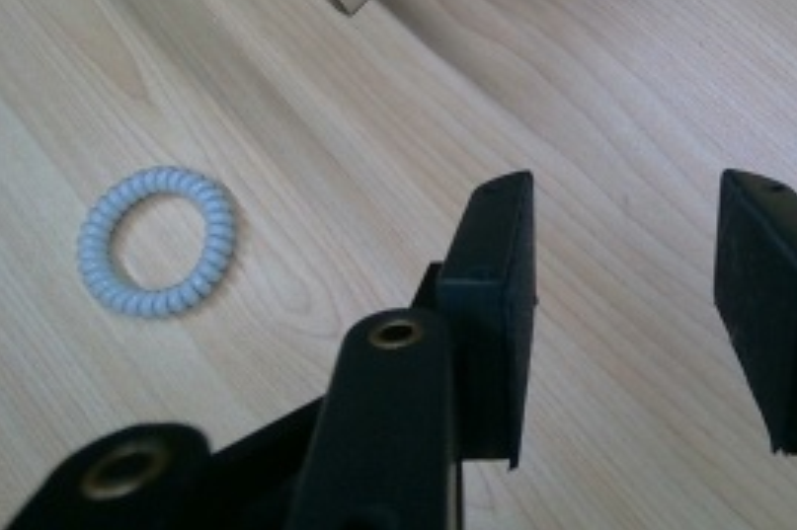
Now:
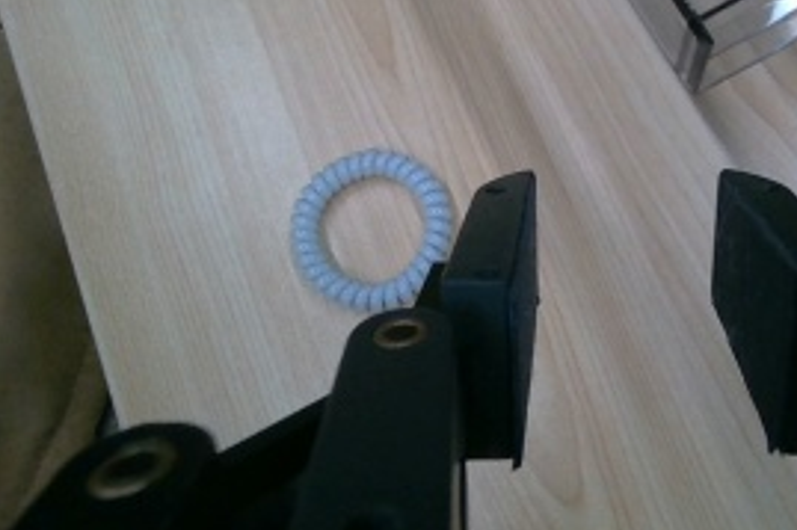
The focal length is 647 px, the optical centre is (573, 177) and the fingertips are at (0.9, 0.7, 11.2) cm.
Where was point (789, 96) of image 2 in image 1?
[505, 11]
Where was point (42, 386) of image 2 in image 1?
out of view
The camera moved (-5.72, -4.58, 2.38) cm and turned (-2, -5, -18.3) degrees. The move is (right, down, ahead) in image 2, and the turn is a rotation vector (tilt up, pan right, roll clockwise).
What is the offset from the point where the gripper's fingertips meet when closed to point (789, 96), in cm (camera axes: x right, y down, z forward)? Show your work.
Same point in image 1: (505, 11)
Lens distortion: small
With the camera's turn undone = (505, 11) rotated by (2, 5, 18.3) degrees = (620, -17)
Shift in x = 620 - 789 = -169 px
Pixels from centre = 620 - 573 = 47 px
Depth = (focal length * move right - pixels from centre * move ahead) / shift = (647 * (-5.72) - 47 * 2.38) / (-169) = (-3700.84 - 111.86) / (-169) = -3812.7 / (-169) = 22.6 cm
Right of the camera = (x - centre x) * depth / focal length = (789 - 573) * 22.6 / 647 = 7.5 cm
Down from the camera = (y - centre y) * depth / focal length = (96 - 177) * 22.6 / 647 = -2.8 cm
From the fingertips = (right, down, depth) - fingertips = (7.5, -2.8, 22.6) - (0.9, 0.7, 11.2) = (6.6, -3.5, 11.4) cm
If I closed now, would that point be between the fingertips? no
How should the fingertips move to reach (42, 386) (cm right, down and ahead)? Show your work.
Same point in image 1: out of view, so can't triangulate
Depth ~ 21.5 cm
Right of the camera ~ -17.9 cm
Down from the camera ~ 7.1 cm
From the fingertips = (right, down, depth) - fingertips = (-17.9, 7.1, 21.5) - (0.9, 0.7, 11.2) = (-18.8, 6.4, 10.3) cm
If I closed now, would that point be between the fingertips? no
